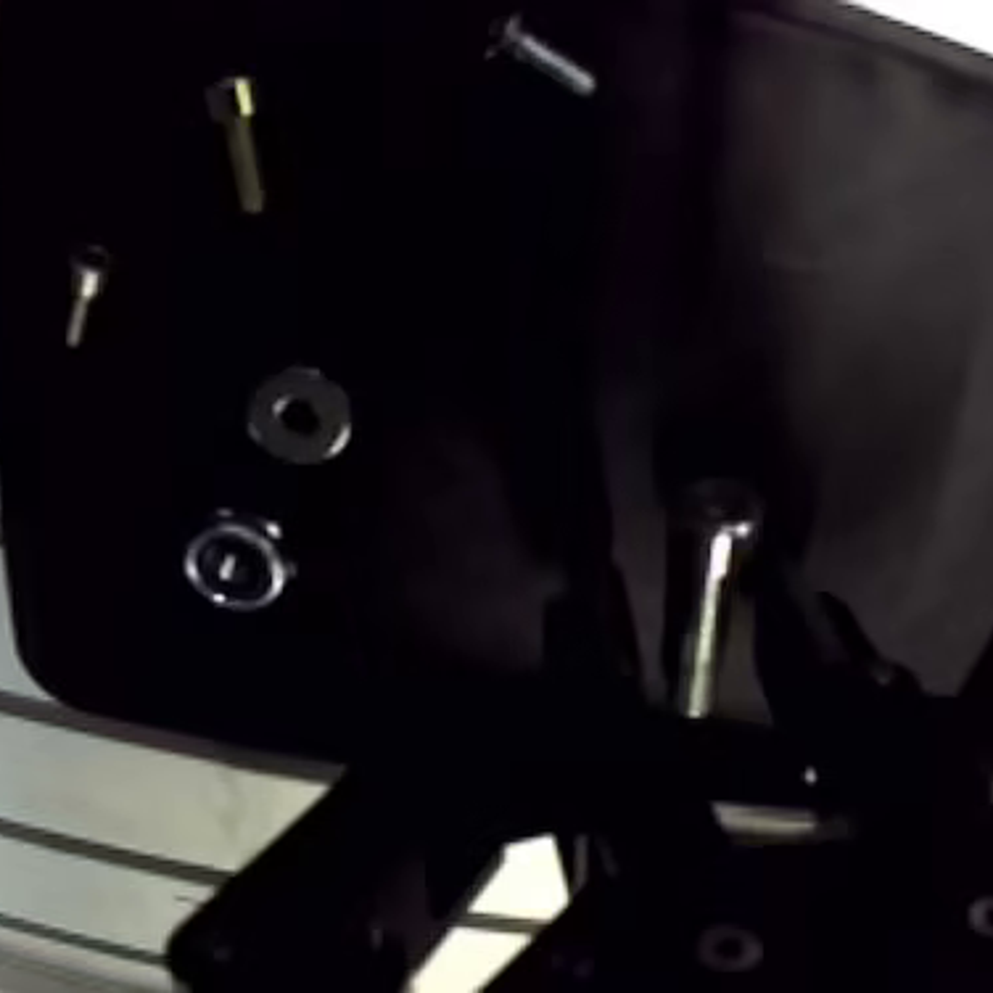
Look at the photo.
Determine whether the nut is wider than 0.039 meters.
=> No
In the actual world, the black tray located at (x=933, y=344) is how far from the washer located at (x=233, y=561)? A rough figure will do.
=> 0.13 meters
